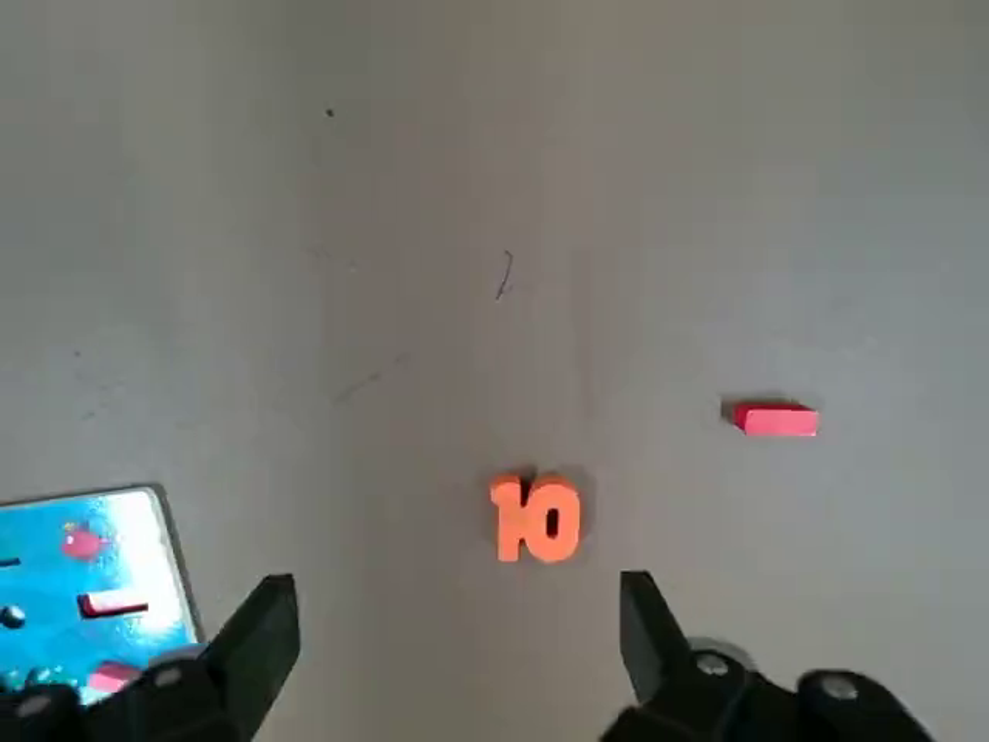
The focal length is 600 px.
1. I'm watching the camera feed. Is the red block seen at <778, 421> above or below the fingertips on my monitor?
The red block seen at <778, 421> appears above the fingertips in the photo.
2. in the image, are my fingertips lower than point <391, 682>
No.
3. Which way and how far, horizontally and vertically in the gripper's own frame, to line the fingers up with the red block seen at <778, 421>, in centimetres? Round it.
The sideways and vertical offset from the gripper's axis to the red block seen at <778, 421> is 13 centimetres right and 2 centimetres up.
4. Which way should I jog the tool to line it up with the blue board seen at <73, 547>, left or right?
I'm going with left.
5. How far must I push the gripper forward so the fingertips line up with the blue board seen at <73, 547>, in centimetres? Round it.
About 12 centimetres.
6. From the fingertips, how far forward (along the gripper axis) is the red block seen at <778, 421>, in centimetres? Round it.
Around 11 centimetres forward.
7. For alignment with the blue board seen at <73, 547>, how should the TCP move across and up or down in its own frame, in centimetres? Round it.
Move the gripper 19 centimetres left and 4 centimetres down.
